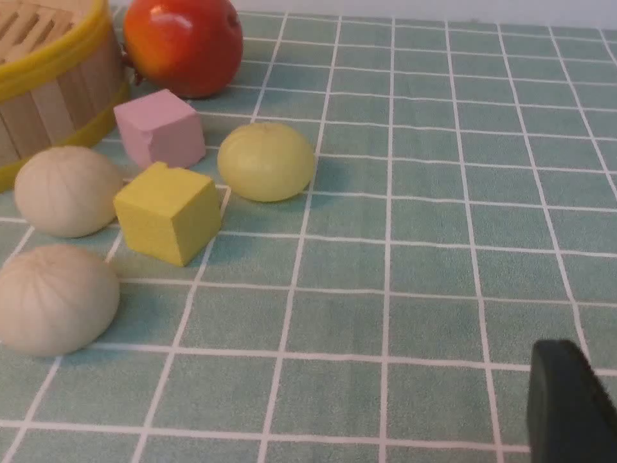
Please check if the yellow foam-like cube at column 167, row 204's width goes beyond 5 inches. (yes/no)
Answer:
No.
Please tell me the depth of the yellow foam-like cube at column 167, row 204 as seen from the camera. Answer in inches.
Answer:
11.2
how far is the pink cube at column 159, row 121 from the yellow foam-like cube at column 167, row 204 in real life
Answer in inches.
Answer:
3.0
